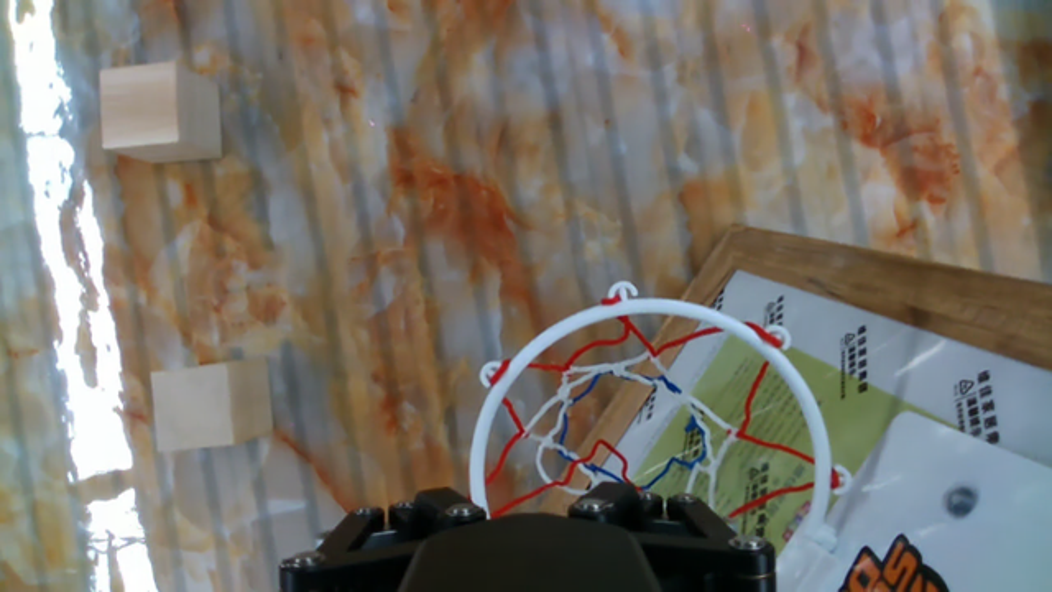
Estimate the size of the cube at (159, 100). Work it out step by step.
Real size ≈ 7.2 cm
Edges: (157, 64), (163, 162)
Size in pixels = √((163 − 157)² + (162 − 64)²) = 98 px
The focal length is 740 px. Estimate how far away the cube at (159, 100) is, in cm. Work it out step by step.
Depth = focal length × real size ÷ size in pixels = 740 × 7.2 ÷ 98 = 54.4 cm
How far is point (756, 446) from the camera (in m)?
0.389
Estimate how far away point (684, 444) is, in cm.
45.0
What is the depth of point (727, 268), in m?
0.521
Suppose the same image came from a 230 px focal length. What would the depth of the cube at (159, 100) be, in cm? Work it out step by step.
Depth = focal length × real size ÷ size in pixels = 230 × 7.2 ÷ 98 = 16.9 cm
